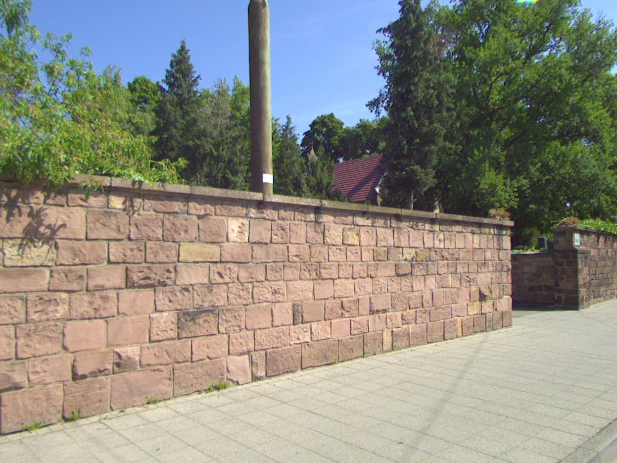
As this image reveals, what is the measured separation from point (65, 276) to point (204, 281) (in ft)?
4.35

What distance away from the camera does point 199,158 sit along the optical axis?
82.5ft

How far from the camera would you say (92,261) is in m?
3.95

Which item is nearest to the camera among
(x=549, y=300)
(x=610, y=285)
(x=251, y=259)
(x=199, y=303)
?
(x=199, y=303)

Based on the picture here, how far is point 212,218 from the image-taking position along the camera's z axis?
15.8 feet

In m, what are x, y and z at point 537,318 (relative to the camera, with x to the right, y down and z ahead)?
(4.97, 1.84, 11.19)

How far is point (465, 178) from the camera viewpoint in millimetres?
26476

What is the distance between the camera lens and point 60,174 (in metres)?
3.77

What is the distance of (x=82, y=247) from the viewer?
3905 mm

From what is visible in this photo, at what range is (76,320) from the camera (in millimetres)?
3827

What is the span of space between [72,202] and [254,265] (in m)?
1.96

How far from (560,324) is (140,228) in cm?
885

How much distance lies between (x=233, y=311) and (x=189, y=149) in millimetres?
21750

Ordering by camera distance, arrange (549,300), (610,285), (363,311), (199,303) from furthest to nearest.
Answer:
(610,285), (549,300), (363,311), (199,303)

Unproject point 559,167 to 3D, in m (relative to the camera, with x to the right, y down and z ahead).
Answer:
(13.95, -3.40, 28.96)

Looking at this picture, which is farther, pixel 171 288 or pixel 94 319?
pixel 171 288

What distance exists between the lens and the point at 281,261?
551 centimetres

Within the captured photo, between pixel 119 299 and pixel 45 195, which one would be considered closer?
pixel 45 195

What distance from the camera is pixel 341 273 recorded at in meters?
6.19

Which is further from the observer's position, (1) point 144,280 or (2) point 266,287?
(2) point 266,287

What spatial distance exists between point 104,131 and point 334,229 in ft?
9.55

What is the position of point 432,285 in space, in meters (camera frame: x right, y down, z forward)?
(1.88, 0.80, 7.70)

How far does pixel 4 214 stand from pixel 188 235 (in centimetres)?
160
